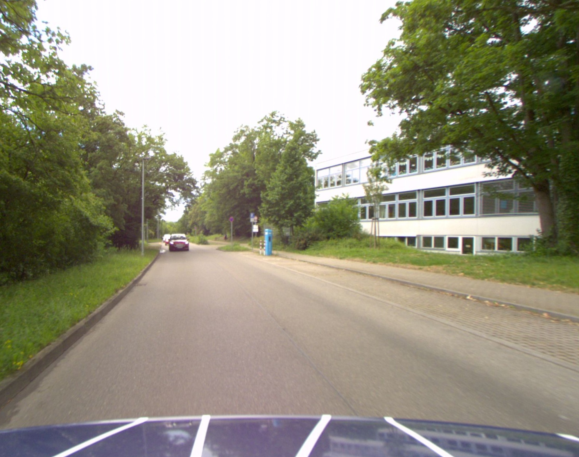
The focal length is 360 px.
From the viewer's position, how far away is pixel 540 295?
9.64 m

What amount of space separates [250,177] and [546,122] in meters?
41.0

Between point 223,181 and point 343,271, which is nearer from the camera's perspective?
point 343,271

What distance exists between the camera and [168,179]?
29269 millimetres

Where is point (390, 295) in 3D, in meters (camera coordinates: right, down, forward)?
(2.38, 1.68, 9.74)

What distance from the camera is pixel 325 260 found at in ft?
65.8

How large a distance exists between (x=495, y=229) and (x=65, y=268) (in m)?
27.8

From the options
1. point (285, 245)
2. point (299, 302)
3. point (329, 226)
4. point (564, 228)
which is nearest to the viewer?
point (299, 302)

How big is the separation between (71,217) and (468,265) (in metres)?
15.1

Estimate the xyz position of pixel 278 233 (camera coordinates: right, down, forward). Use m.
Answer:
(-1.23, 0.40, 30.30)

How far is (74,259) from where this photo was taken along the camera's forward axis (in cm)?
1273

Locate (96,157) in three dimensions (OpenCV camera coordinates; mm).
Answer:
(-12159, -4496, 20414)

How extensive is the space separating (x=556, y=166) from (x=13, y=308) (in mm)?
18879

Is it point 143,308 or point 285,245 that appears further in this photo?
point 285,245

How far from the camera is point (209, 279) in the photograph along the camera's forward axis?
12.5 meters

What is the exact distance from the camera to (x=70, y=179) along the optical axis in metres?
9.10

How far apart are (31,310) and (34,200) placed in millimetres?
4104

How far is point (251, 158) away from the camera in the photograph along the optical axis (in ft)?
182

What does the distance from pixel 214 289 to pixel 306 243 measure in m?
16.4

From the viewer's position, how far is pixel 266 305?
27.0 feet

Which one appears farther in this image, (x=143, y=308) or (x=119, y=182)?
(x=119, y=182)

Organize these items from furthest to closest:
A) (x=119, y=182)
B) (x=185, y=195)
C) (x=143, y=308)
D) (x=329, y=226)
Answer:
1. (x=185, y=195)
2. (x=329, y=226)
3. (x=119, y=182)
4. (x=143, y=308)

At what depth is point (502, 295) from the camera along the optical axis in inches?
375
